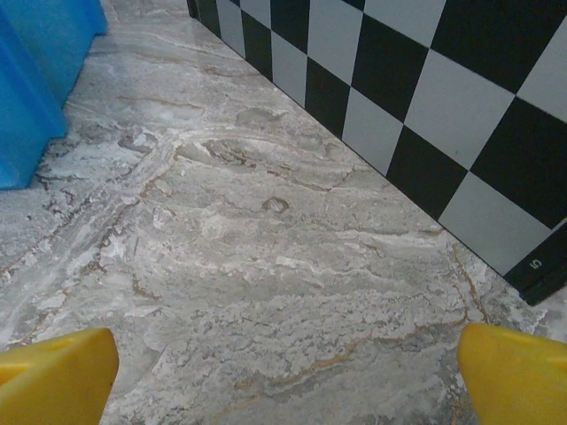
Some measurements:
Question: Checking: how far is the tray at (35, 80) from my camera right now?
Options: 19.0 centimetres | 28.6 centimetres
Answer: 19.0 centimetres

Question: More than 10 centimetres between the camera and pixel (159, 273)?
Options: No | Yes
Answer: Yes

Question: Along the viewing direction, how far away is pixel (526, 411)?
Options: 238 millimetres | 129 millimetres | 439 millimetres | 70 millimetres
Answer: 70 millimetres

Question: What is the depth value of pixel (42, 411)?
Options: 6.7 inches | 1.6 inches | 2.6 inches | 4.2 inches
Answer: 2.6 inches

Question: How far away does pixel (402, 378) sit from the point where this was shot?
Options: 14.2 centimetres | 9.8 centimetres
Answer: 14.2 centimetres

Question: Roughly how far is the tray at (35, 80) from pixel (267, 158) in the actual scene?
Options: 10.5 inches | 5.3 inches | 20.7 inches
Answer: 5.3 inches

